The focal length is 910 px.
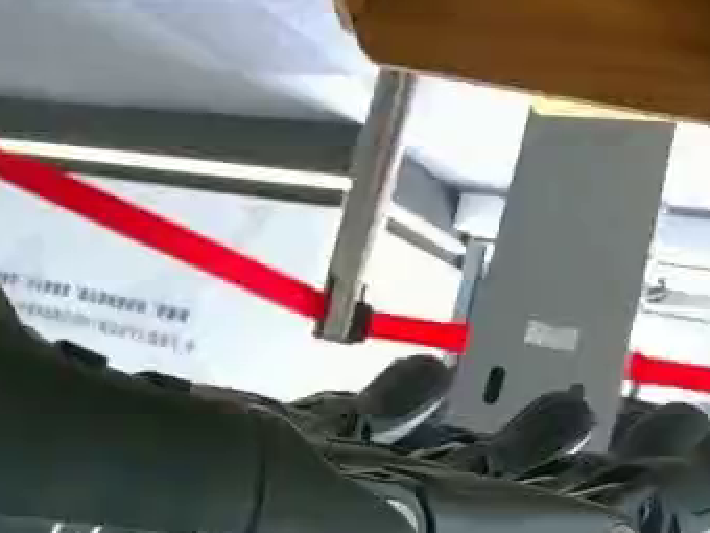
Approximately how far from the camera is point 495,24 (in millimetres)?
225

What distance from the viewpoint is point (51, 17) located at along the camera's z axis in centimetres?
350.6

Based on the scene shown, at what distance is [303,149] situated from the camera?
12.414 ft

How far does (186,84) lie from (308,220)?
0.771 m

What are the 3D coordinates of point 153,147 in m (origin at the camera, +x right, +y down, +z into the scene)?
(-0.814, -0.501, 3.986)

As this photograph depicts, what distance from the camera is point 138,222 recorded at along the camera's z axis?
123.8cm

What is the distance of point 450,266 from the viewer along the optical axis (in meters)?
3.856

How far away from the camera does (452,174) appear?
13.190ft

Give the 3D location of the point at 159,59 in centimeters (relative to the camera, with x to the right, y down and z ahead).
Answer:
(-72.8, -79.7, 364.7)

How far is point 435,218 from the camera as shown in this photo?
12.693 feet

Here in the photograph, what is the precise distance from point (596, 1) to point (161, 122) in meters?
3.914

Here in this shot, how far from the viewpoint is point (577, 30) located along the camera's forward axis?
21.8 cm

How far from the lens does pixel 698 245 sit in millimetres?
3464

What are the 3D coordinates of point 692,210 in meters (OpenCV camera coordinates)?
(1.369, -0.226, 3.511)
